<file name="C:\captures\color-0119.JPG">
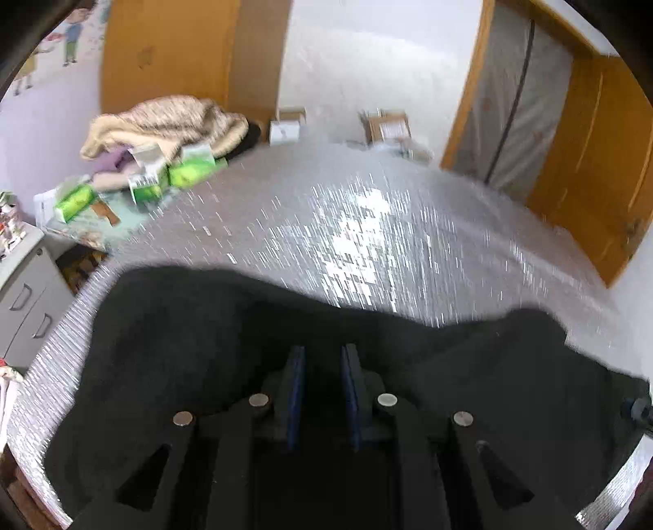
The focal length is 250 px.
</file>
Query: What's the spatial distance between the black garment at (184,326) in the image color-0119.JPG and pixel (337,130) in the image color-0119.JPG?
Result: Approximately 53.7 inches
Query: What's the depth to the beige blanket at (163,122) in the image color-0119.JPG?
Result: Approximately 18.3 inches
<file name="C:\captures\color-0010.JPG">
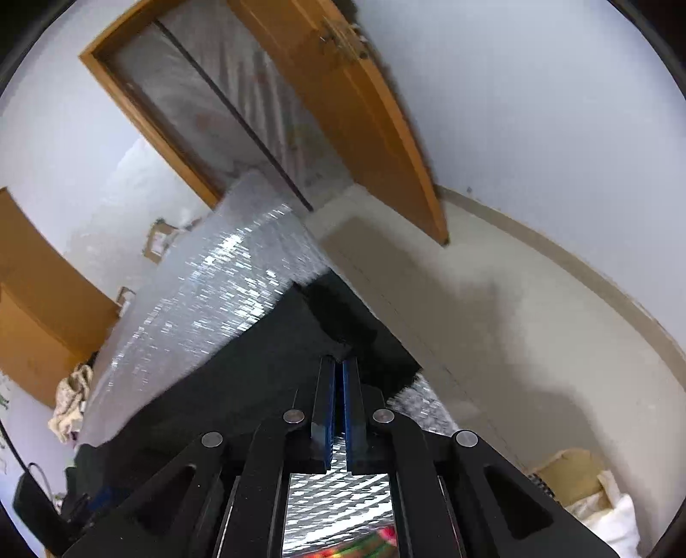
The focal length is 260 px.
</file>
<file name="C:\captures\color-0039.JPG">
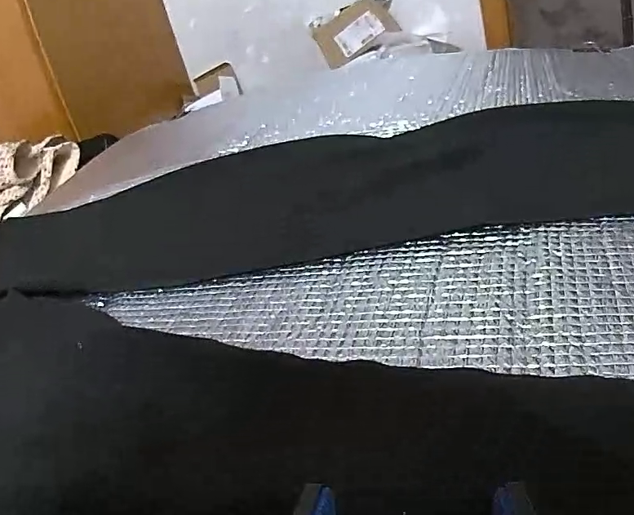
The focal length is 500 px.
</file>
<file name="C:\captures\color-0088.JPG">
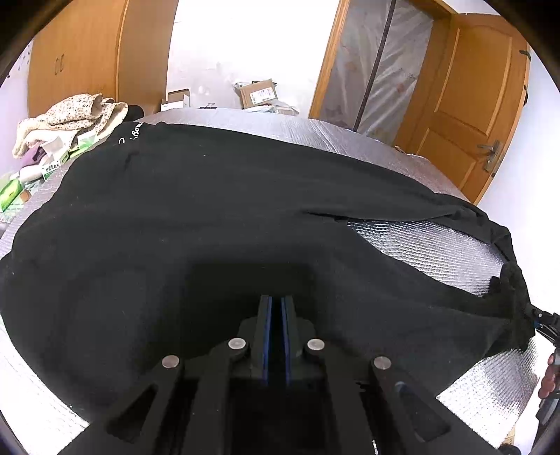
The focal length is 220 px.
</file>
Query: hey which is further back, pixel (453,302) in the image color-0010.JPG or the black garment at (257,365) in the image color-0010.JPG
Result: Pixel (453,302) in the image color-0010.JPG
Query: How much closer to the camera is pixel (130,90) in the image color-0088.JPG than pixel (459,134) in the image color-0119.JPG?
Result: 15.4 inches
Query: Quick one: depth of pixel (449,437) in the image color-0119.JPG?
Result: Approximately 2.5 inches
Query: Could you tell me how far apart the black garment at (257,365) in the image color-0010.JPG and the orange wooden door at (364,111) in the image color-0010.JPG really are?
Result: Approximately 37.9 inches
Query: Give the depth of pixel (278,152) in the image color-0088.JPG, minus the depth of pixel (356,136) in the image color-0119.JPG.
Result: -37.5 inches
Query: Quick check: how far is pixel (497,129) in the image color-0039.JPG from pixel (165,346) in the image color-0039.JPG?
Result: Approximately 9.0 inches
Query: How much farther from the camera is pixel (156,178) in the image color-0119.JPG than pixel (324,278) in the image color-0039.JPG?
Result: 8.7 inches
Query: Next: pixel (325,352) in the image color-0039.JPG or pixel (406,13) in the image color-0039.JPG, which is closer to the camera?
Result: Pixel (325,352) in the image color-0039.JPG
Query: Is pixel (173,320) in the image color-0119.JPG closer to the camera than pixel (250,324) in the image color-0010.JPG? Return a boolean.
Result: True
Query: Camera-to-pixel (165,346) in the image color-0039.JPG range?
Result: Approximately 8.3 inches
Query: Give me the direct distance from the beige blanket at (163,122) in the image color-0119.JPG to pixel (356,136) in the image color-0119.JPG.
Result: Approximately 39.8 inches
